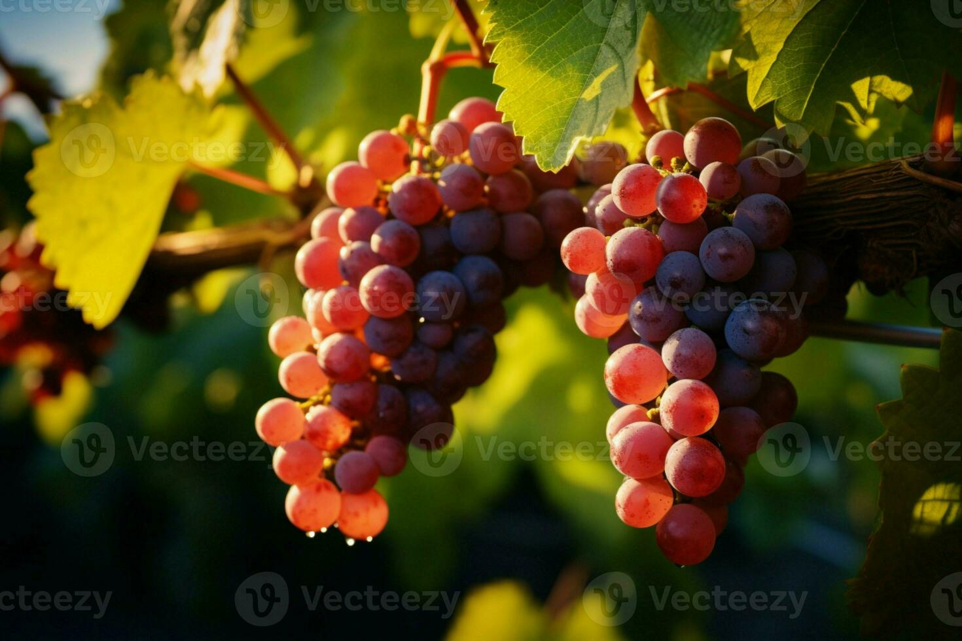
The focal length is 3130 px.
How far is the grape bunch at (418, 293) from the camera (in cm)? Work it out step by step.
Opposite edges: (532, 158), (286, 517)
Actual size: about 13.7 cm
Size in pixels = sqrt((532 - 286)^2 + (517 - 158)^2) = 435 px
Depth = focal length * actual size / size in pixels = 3130 * 13.7 / 435 = 98.6 cm
